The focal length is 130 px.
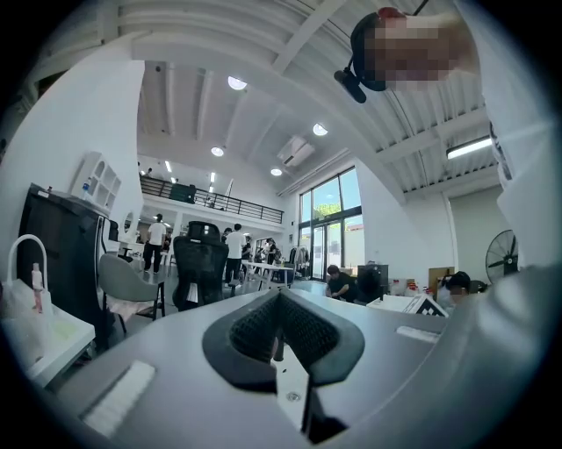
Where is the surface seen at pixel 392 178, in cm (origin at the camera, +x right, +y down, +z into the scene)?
(210.8, -86.5, 200.5)

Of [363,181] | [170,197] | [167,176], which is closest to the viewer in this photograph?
[363,181]

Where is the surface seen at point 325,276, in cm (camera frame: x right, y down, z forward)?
(169.0, 202.2, 470.7)

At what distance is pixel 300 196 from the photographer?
6.88 m

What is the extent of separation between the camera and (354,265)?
3.85 m

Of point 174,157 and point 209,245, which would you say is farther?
point 174,157

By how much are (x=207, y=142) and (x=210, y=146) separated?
0.26 metres

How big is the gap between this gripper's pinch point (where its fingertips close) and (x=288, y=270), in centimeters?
246.2

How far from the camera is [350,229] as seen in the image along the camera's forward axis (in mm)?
4230

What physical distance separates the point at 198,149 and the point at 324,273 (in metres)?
7.90

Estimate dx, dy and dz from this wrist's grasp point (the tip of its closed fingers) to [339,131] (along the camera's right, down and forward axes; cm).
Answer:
(65.2, -109.6, 113.8)

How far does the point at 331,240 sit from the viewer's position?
4.82 m

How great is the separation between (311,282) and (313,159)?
17.377 feet

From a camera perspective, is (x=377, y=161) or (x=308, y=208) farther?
(x=308, y=208)

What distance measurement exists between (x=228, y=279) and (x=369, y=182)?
5063 mm

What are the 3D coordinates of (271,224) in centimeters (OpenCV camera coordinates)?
(-47.9, 5.7, 685.3)

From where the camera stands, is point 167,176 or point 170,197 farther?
point 167,176

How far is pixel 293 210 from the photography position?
6894mm

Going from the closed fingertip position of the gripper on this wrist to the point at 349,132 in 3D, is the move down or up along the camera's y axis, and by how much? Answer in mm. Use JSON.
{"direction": "up", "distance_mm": 1099}

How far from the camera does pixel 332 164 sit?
494.0 cm

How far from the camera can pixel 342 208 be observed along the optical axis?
15.186 ft

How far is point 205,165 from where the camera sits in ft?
18.19

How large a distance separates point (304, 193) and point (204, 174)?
530.8 centimetres

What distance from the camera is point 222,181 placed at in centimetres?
645.4

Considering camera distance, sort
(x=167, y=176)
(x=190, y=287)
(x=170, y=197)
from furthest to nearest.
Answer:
(x=167, y=176)
(x=170, y=197)
(x=190, y=287)

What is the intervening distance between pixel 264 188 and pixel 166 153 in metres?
5.29

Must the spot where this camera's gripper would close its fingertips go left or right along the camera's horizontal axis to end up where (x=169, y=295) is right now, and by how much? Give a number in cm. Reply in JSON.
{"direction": "left", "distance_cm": 198.7}
